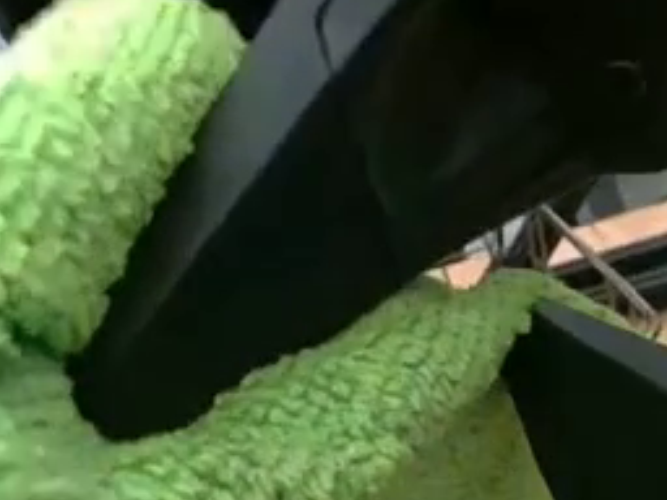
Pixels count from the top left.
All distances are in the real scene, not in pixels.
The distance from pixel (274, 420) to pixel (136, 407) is 0.014 m.
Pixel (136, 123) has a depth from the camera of 0.076 m.
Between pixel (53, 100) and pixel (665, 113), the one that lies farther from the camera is pixel (665, 113).
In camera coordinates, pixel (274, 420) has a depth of 0.082 m.
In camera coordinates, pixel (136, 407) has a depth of 0.075 m.
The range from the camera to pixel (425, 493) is 0.098 m.
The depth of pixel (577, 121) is 0.101 m.
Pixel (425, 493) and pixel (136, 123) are 0.053 m apart.
